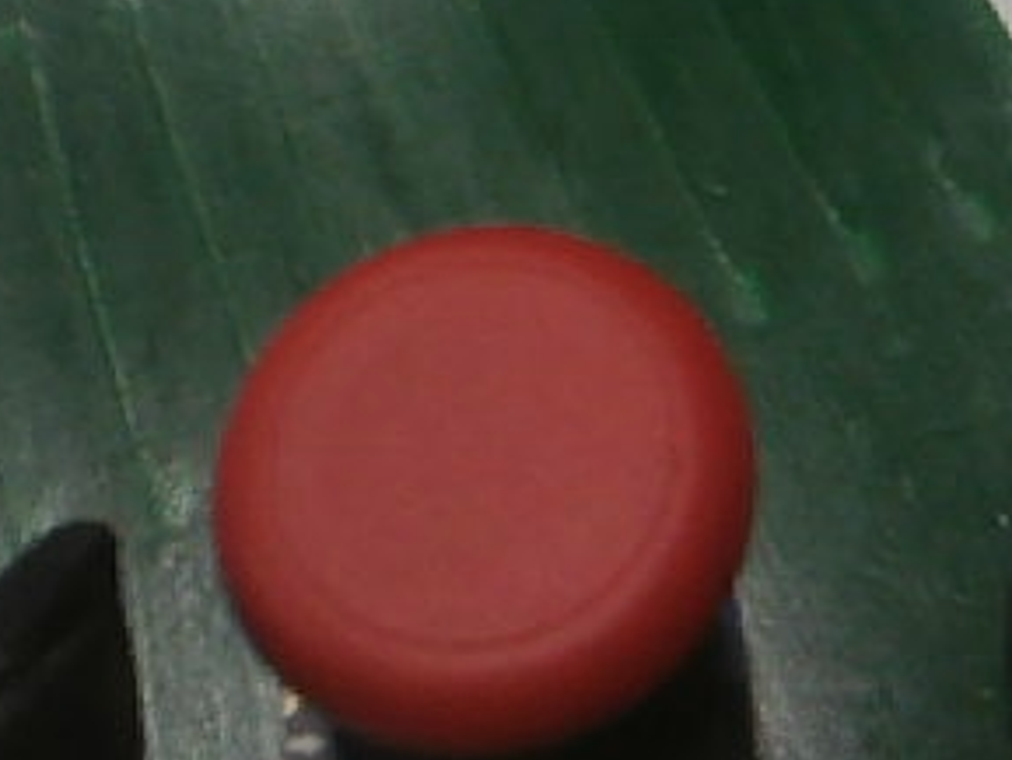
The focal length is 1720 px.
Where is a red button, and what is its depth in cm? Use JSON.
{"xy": [481, 485], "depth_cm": 10.9}
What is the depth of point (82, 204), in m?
0.222
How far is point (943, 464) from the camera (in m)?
0.193
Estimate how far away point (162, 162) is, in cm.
22.4
